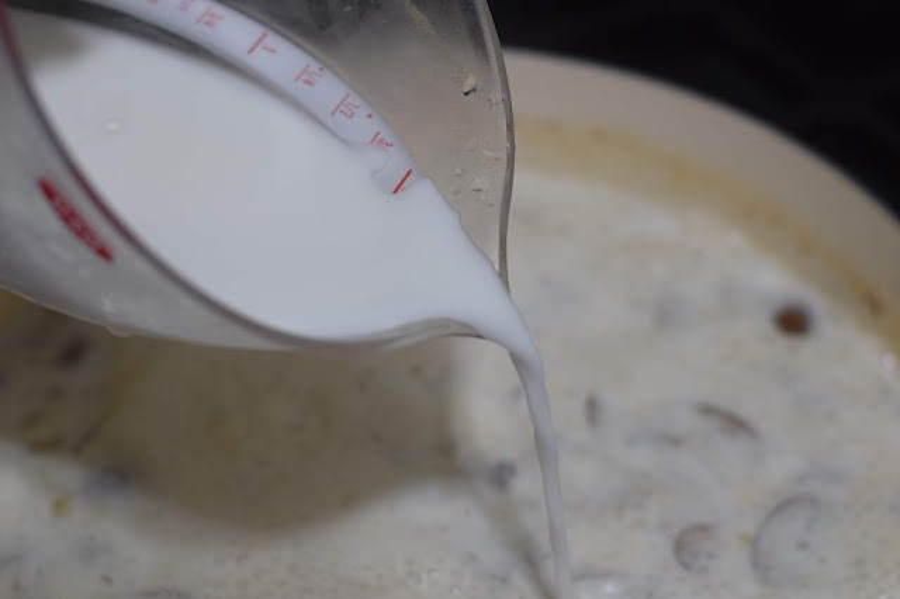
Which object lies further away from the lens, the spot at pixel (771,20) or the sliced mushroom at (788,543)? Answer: The spot at pixel (771,20) is deeper.
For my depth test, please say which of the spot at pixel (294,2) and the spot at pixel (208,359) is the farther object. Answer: The spot at pixel (208,359) is further.
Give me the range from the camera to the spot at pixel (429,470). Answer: It's roughly 0.553 m from the lens.
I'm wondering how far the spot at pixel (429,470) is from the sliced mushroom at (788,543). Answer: I'd say 0.105 m.
